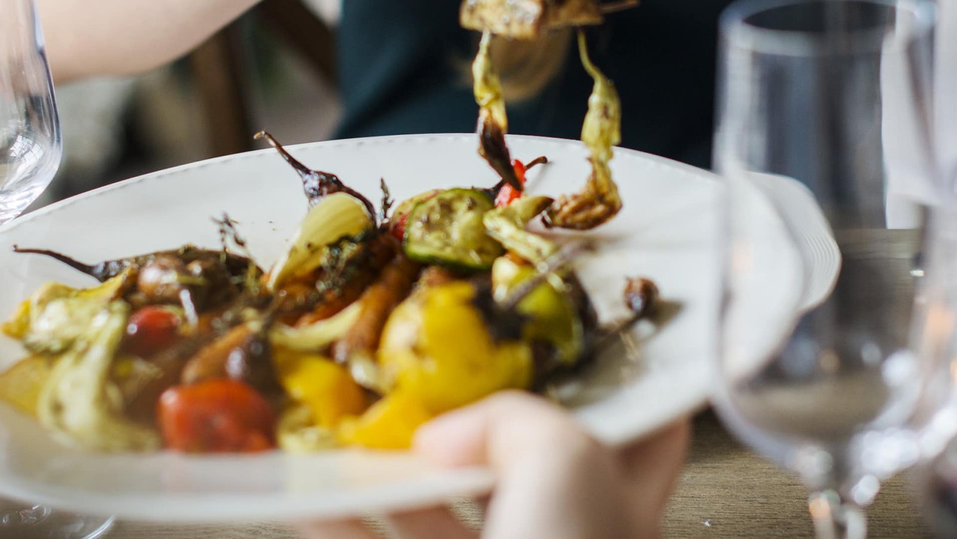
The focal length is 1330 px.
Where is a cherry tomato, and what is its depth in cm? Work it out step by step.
Position in the image: (216, 418)
Edge pixels: (158, 412), (275, 423)
Size in pixels = sqrt((275 - 158)**2 + (423 - 412)**2) = 118 px
Actual size ~ 3.5 cm
Depth = focal length * actual size / size in pixels = 1330 * 3.5 / 118 = 39.4 cm
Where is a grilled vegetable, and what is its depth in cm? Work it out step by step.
Position in the image: (600, 156)
Edge pixels: (583, 33), (585, 228)
Size in pixels = sqrt((585 - 583)**2 + (228 - 33)**2) = 195 px
Actual size ~ 7.2 cm
Depth = focal length * actual size / size in pixels = 1330 * 7.2 / 195 = 49.1 cm
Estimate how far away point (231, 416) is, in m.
0.394
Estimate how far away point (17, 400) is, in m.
0.416
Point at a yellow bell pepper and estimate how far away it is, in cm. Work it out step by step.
Position in the image: (449, 350)
Edge pixels: (386, 327), (531, 381)
Size in pixels = sqrt((531 - 386)**2 + (381 - 327)**2) = 155 px
Actual size ~ 4.6 cm
Depth = focal length * actual size / size in pixels = 1330 * 4.6 / 155 = 39.5 cm
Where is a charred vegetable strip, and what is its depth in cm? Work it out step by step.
Position in the image: (146, 259)
Edge pixels: (15, 251), (251, 261)
Size in pixels = sqrt((251 - 15)**2 + (261 - 251)**2) = 236 px
Actual size ~ 8.7 cm
Depth = focal length * actual size / size in pixels = 1330 * 8.7 / 236 = 49.0 cm
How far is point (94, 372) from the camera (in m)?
0.407
